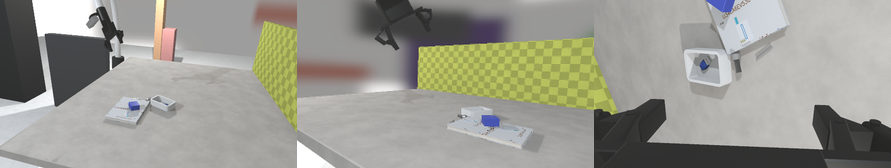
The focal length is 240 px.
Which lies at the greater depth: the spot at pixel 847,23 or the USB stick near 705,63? It would be the USB stick near 705,63.
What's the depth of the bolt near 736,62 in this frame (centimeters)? It's 38.6 cm away.
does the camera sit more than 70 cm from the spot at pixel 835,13 no
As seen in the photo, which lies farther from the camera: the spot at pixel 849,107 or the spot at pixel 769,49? The spot at pixel 769,49, by depth.
